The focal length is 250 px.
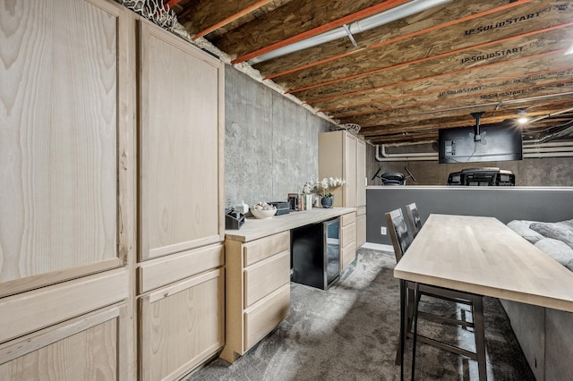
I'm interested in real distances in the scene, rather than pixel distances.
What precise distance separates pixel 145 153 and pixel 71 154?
0.30 metres

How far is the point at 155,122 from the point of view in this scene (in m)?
1.32

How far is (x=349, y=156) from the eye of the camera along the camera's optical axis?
409cm

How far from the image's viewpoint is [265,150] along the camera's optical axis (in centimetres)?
295

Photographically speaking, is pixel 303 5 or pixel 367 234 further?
pixel 367 234

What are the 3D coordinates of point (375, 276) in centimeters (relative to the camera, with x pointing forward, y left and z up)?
(331, -117, -114)

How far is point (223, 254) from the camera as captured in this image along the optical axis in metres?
1.72

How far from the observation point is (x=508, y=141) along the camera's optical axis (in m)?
4.89

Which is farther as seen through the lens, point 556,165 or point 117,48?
point 556,165

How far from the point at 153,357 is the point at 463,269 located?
164cm

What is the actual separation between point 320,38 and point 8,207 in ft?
7.18

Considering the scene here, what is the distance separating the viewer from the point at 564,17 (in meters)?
1.87

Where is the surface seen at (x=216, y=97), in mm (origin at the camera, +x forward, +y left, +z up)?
(1682, 471, 627)

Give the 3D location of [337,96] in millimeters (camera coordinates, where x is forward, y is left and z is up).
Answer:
(3424, -702, 1288)

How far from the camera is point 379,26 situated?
2043 mm

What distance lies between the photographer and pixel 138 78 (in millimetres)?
1249

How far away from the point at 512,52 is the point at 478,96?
126 centimetres

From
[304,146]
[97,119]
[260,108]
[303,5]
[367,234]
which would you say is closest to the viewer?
[97,119]

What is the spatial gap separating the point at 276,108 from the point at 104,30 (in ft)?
7.14

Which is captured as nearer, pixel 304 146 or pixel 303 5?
pixel 303 5

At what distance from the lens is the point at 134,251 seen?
1245 millimetres

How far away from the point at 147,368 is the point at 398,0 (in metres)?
2.54

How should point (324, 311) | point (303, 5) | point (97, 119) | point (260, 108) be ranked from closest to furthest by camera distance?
1. point (97, 119)
2. point (303, 5)
3. point (324, 311)
4. point (260, 108)
